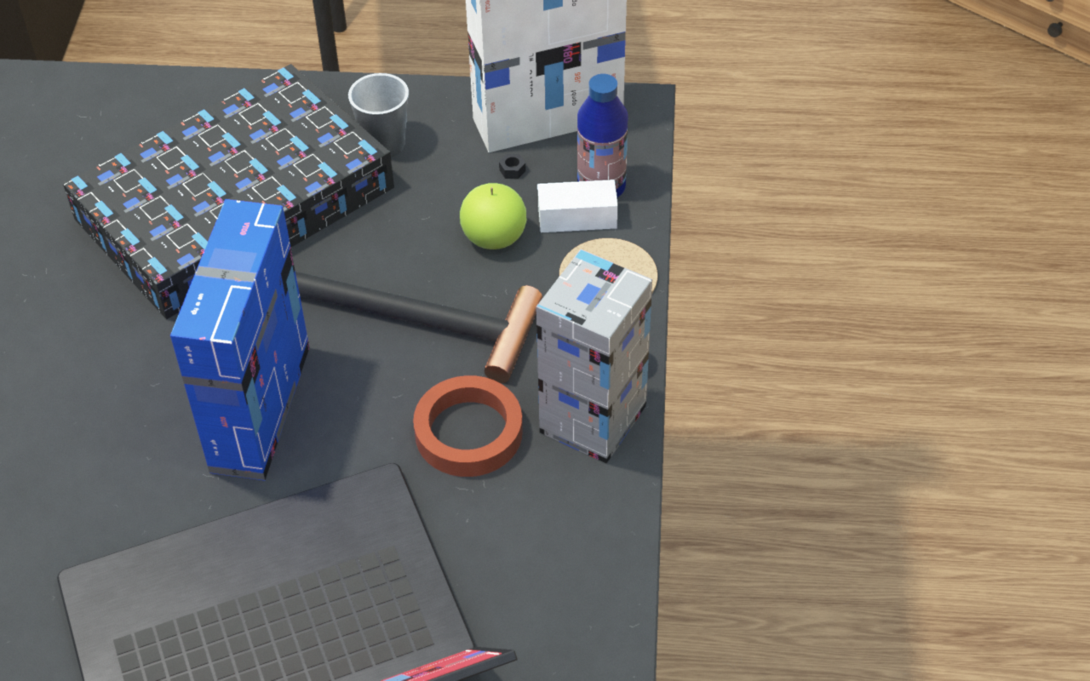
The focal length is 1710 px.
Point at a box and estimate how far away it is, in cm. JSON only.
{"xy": [242, 339], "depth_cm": 150.9}
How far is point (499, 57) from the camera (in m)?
1.82
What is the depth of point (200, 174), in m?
1.83
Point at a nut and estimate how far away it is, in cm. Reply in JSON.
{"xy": [512, 162], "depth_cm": 190.4}
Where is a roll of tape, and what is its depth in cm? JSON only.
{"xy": [468, 458], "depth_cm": 162.4}
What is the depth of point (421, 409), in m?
1.66
